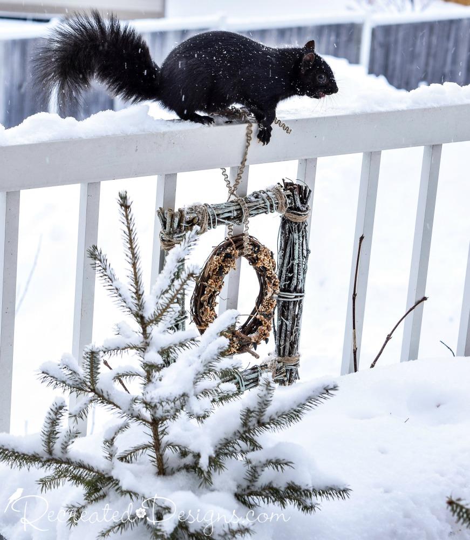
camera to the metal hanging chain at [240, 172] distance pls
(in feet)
approx. 4.6 feet
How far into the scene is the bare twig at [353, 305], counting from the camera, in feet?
approx. 5.2 feet
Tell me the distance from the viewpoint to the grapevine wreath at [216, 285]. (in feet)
approx. 4.6 feet
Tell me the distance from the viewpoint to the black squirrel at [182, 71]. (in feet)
approx. 4.3 feet
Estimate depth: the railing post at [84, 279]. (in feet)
approx. 4.5 feet
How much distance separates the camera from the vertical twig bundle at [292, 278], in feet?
approx. 4.9 feet
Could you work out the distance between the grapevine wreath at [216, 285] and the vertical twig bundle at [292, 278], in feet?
approx. 0.5 feet
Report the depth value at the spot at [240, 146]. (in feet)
approx. 4.6 feet
